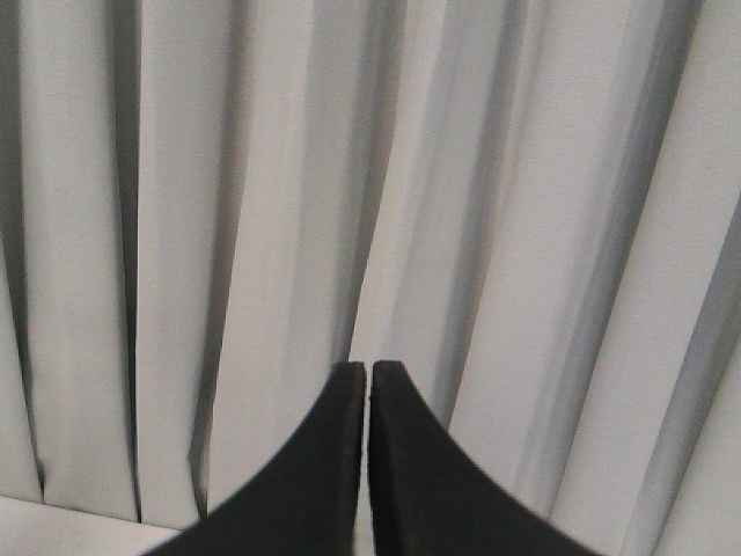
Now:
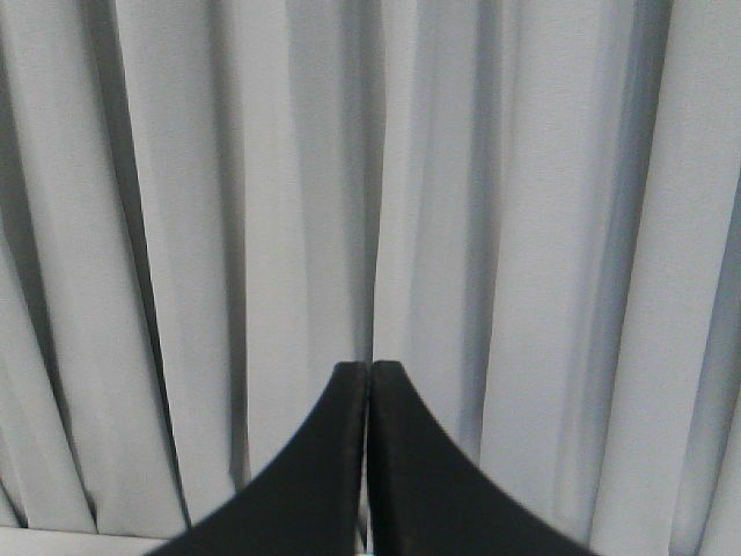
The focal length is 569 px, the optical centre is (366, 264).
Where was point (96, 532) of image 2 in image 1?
[42, 502]
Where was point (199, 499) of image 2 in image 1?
[153, 480]
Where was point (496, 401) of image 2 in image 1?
[467, 413]
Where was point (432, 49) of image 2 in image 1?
[451, 54]
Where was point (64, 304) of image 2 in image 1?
[39, 264]
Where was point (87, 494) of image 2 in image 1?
[38, 462]
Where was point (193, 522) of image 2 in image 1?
[145, 503]
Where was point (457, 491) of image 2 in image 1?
on the gripper
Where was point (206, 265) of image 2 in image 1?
[193, 243]
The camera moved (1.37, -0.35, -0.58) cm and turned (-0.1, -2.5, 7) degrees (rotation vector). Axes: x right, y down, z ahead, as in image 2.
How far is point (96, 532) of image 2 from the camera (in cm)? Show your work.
Same point in image 1: (42, 502)
Lens distortion: small
With the camera's turn undone = (42, 502) rotated by (0.1, 2.5, -7) degrees = (105, 531)
Parallax in x = 105 - 96 = 9 px, too small to triangulate
Depth: about 70.9 cm
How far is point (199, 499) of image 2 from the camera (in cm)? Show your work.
Same point in image 1: (153, 480)
Lens distortion: small
With the camera's turn undone = (153, 480) rotated by (0.1, 2.5, -7) degrees = (208, 498)
Parallax in x = 208 - 199 = 9 px, too small to triangulate
Depth: about 65.4 cm
